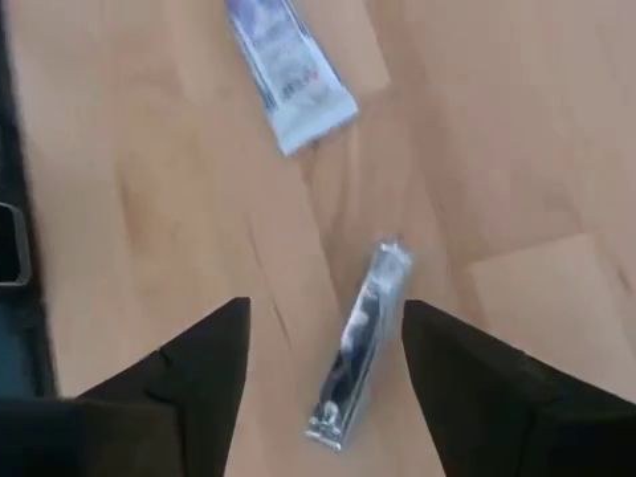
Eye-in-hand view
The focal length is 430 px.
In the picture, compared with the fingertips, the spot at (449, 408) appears lower.
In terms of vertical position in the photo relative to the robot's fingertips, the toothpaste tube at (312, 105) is further up.
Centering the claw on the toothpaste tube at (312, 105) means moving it 3 millimeters to the left and 46 millimeters up.
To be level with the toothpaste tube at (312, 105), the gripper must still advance 92 millimeters.
